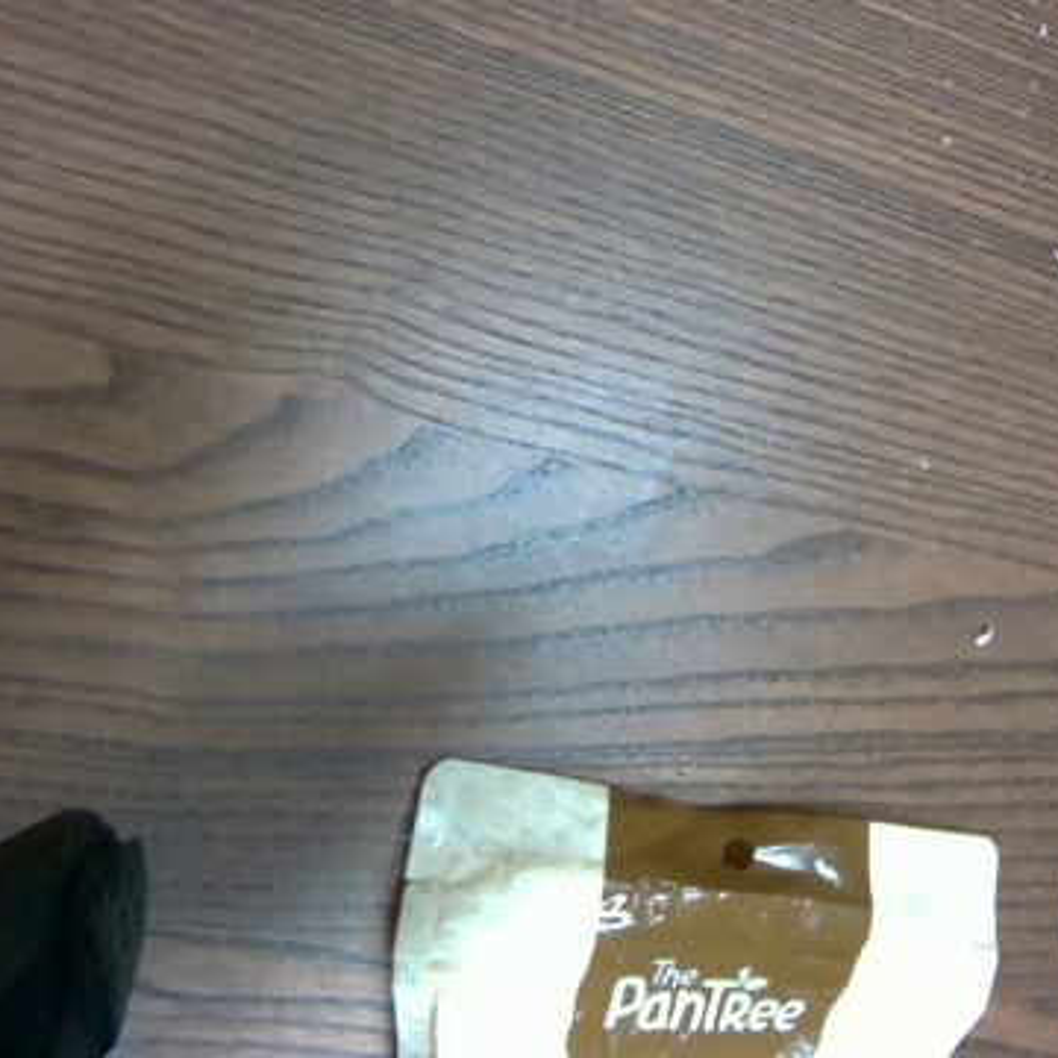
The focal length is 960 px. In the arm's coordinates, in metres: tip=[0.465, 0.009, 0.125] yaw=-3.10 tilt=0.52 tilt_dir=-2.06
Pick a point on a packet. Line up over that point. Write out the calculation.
Packet: pixel (633, 927)
Going straight down, the gripper lands at: (420, 671)
Offset right in the picture ≈ 0.047 m
Offset up in the picture ≈ -0.057 m
Picture right, in the arm's axes = (cos(yaw), sin(yaw)) = (cos(-3.10), sin(-3.10)) = (-0.999, -0.042)
Picture up, in the arm's axes = (-sin(yaw), cos(yaw)) = (0.042, -0.999)
Move = offset right × picture right + offset up × picture up = 0.047 × (-0.999, -0.042) + (-0.057) × (0.042, -0.999) = (-0.049, 0.055) m
New position = tip + move = (0.465, 0.009) + (-0.049, 0.055) = (0.416, 0.064) m
Length of the move = √((-0.049)² + 0.055²) = 0.074 m
Lined up before the move (within 0.02 m)? 0.074 ≥ 0.02, so no
